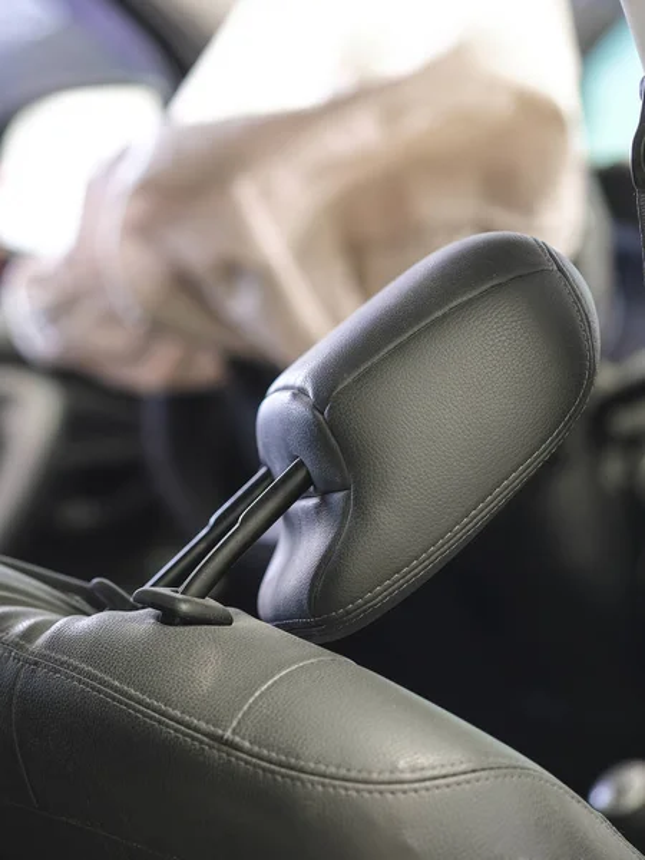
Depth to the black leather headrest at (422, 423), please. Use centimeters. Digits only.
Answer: 81.0
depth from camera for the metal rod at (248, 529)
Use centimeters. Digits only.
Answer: 83.9
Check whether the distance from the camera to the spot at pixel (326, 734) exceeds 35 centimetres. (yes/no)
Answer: Yes
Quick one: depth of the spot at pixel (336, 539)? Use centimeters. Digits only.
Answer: 81.1
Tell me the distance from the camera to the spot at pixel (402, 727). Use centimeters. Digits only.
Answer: 74.3
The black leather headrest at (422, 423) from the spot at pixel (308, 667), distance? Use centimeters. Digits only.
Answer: 11.8
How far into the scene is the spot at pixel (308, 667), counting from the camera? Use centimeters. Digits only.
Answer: 76.3
